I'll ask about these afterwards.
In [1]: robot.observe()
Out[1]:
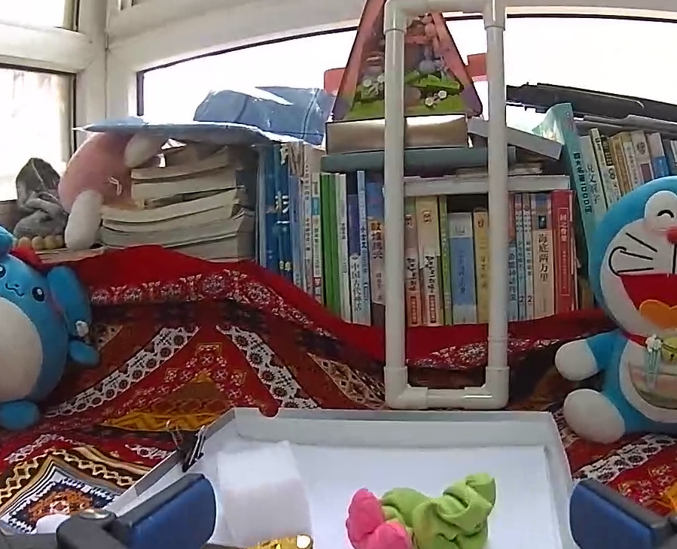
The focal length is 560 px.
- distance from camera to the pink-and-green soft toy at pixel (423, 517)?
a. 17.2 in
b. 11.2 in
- b
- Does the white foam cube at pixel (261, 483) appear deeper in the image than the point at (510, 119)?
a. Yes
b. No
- b
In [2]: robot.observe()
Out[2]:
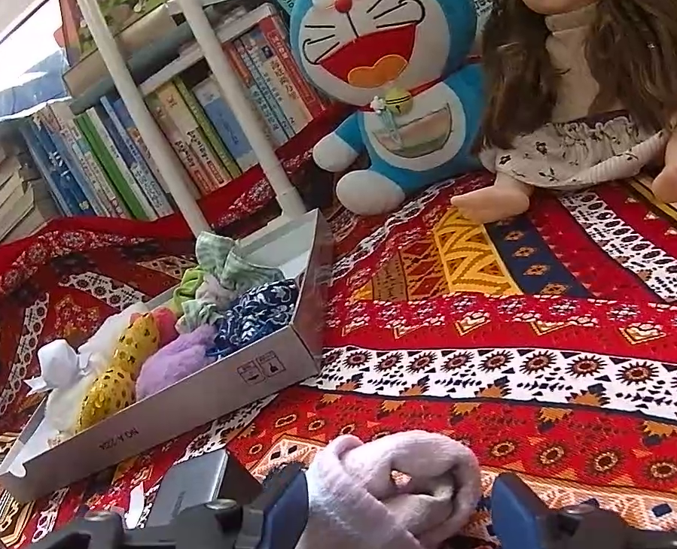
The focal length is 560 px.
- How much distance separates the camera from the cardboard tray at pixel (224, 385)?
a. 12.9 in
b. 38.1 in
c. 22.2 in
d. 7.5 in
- a
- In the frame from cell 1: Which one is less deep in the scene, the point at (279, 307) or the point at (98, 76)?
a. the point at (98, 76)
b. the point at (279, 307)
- b
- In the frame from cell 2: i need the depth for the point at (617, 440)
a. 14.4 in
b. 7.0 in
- b
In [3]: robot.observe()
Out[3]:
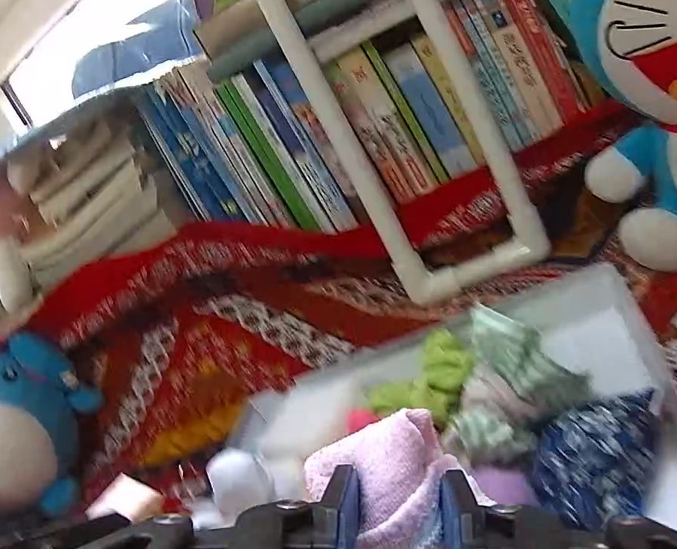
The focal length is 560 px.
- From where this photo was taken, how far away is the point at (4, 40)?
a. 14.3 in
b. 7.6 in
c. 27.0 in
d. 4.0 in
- c
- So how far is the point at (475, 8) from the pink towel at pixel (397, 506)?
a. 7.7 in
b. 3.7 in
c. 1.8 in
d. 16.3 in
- d
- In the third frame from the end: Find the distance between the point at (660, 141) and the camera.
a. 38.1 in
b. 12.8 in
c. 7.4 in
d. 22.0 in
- d
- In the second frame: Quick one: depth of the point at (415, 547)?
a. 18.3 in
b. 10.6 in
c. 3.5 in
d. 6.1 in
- d
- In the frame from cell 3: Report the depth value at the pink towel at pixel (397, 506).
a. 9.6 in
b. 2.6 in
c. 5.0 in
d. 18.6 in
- c
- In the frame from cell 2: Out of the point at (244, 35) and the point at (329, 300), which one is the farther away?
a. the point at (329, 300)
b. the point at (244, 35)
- b
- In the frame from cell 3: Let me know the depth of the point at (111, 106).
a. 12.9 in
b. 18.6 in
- b
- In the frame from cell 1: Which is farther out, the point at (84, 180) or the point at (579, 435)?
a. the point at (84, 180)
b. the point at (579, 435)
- a
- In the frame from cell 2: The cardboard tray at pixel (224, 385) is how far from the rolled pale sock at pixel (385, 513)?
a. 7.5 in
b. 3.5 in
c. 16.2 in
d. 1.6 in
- a
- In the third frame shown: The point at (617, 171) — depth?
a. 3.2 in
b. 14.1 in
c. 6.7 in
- b
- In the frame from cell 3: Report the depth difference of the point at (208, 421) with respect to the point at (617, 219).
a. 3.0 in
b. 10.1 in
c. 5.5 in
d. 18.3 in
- a
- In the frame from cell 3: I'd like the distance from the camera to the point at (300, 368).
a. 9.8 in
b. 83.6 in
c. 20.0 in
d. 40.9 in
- c
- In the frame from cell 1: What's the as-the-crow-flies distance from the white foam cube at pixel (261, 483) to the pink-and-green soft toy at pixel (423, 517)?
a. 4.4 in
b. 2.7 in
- a
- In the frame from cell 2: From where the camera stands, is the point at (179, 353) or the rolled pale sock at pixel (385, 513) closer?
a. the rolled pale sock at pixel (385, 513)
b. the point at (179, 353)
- a
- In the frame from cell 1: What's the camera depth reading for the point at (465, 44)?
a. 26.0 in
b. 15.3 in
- a
